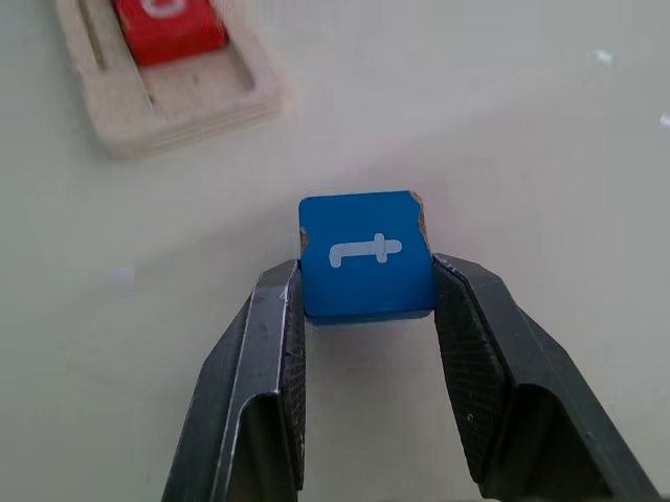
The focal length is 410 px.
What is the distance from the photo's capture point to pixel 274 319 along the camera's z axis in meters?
0.07

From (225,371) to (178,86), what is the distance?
0.367 ft

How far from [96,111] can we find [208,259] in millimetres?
65

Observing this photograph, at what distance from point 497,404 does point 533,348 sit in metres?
0.01

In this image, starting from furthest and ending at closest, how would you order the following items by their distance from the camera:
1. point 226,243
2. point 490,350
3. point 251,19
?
1. point 251,19
2. point 226,243
3. point 490,350

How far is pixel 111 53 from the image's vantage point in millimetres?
142

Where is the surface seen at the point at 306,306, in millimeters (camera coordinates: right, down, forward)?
(-5, 13, 92)

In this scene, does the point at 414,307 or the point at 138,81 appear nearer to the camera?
the point at 414,307

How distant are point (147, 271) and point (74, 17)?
0.345ft

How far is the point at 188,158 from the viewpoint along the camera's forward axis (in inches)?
5.05

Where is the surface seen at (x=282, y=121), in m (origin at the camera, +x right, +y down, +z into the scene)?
(-0.016, -0.042, 0.135)

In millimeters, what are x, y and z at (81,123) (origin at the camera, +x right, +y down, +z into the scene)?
(-81, -41, 134)

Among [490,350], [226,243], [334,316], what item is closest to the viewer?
[490,350]

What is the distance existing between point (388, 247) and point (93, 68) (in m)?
0.12

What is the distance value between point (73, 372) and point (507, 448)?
0.10 m

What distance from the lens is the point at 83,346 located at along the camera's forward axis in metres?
0.10

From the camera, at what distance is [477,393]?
67 mm

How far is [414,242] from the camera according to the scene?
0.318ft

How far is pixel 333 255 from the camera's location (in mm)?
96

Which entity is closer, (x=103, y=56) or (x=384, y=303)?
(x=384, y=303)

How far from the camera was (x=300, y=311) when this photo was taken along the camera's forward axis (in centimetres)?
8.8

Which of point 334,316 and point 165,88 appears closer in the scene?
point 334,316

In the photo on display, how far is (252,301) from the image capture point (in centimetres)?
7.6
